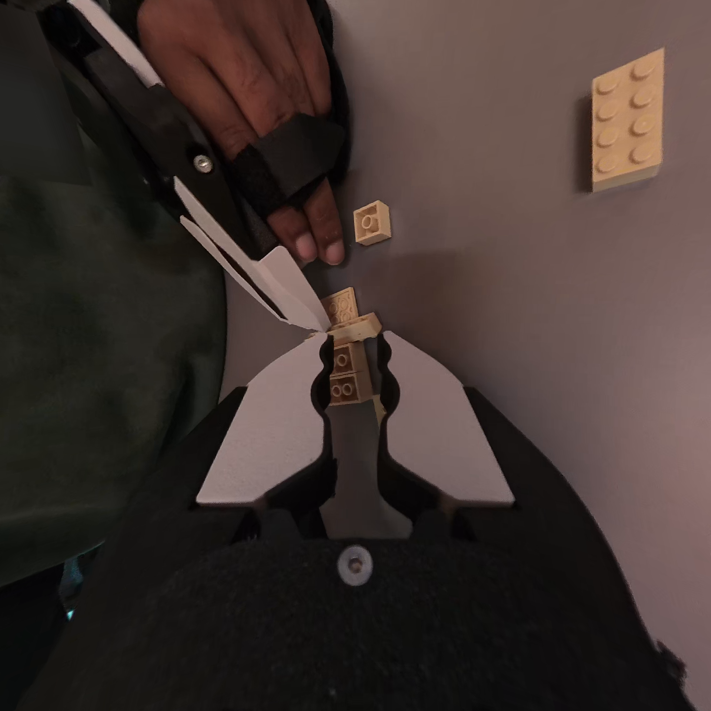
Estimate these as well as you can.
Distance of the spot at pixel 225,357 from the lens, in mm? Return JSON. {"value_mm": 269}
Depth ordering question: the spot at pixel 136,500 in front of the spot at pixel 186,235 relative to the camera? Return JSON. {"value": true}
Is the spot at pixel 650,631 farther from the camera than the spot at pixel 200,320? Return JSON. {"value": false}
